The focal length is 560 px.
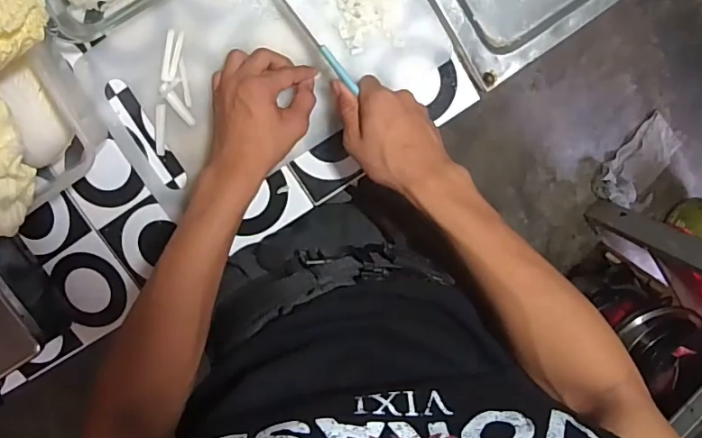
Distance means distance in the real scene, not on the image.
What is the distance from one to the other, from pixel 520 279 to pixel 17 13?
40.2 centimetres

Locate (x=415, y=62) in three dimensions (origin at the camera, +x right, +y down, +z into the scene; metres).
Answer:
(0.064, -0.151, 0.525)

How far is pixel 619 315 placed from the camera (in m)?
1.455

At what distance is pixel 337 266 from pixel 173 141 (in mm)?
199

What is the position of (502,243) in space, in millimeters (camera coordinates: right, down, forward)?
(116, 21, 417)

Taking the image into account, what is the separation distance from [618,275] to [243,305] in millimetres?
1290

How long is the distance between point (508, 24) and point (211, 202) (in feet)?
1.121

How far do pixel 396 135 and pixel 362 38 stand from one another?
12.2cm

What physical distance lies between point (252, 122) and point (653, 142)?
1470 millimetres

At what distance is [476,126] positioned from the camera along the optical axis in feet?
4.692

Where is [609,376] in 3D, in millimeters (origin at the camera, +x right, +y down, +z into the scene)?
(187, 119, 362)

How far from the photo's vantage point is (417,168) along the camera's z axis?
438 millimetres

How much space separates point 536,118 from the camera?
1432 millimetres

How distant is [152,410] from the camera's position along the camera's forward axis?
1.198 ft

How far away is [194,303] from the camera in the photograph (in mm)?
402

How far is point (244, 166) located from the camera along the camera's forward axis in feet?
1.447

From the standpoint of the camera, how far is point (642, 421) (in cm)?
32.4

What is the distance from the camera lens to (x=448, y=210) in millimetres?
427
